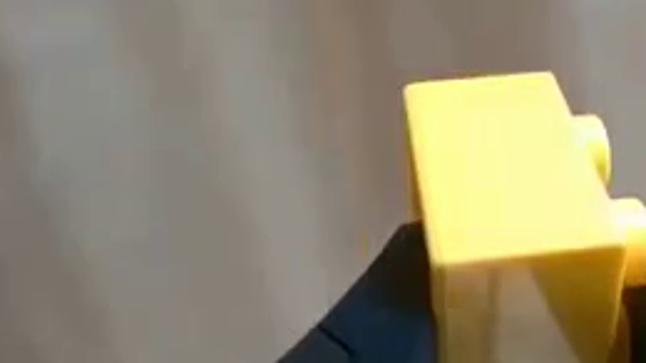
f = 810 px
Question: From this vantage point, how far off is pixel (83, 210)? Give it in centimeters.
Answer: About 17.1 centimeters

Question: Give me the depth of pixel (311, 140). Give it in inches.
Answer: About 6.8 inches

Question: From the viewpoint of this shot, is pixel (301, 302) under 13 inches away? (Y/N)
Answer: Y

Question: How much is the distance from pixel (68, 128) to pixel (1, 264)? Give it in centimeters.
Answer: About 3.2 centimeters

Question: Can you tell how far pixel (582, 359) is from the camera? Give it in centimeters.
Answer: About 8.4 centimeters

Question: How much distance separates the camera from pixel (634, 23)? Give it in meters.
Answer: About 0.174 meters

